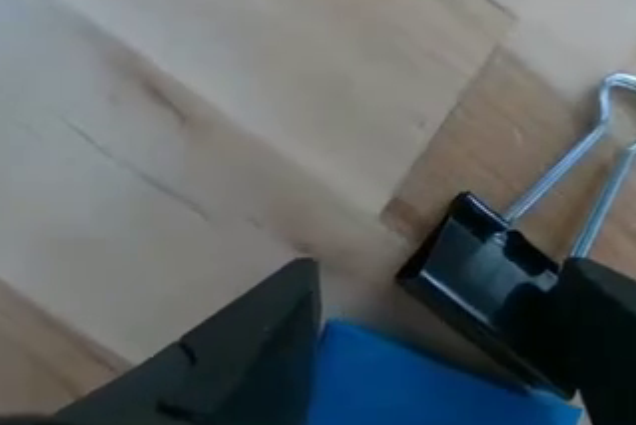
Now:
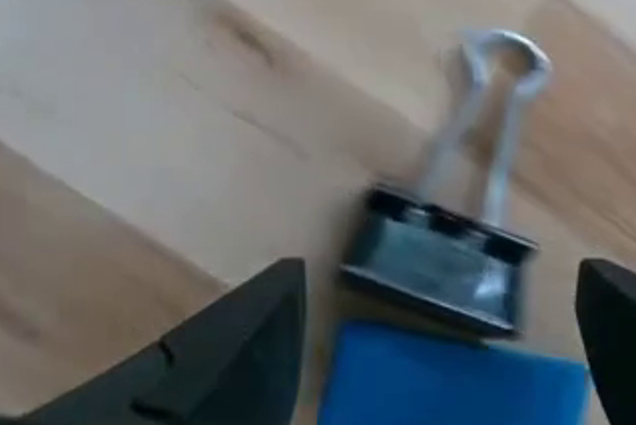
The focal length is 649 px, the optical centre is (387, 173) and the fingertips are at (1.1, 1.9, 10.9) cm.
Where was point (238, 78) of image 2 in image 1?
[147, 138]
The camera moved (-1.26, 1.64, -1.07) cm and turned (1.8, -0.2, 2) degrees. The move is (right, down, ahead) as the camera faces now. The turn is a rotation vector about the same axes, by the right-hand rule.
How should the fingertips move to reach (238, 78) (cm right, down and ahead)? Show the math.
Match in image 1: (147, 138)
Lens distortion: small
Without the rotation = (147, 138) rotated by (-1.8, 0.2, -2) degrees = (149, 167)
Shift in x = 149 - 238 = -89 px
Pixels from centre = 149 - 387 = -238 px
Depth = (focal length * move right - pixels from centre * move ahead) / shift = (649 * (-1.26) - (-238) * (-1.07)) / (-89) = (-817.74 - 254.66) / (-89) = -1072.4 / (-89) = 12.0 cm
Right of the camera = (x - centre x) * depth / focal length = (238 - 387) * 12.0 / 649 = -2.8 cm
Down from the camera = (y - centre y) * depth / focal length = (78 - 173) * 12.0 / 649 = -1.8 cm
Offset = (right, down, depth) - fingertips = (-2.8, -1.8, 12.0) - (1.1, 1.9, 10.9) = (-3.9, -3.7, 1.1) cm
Between the fingers? no
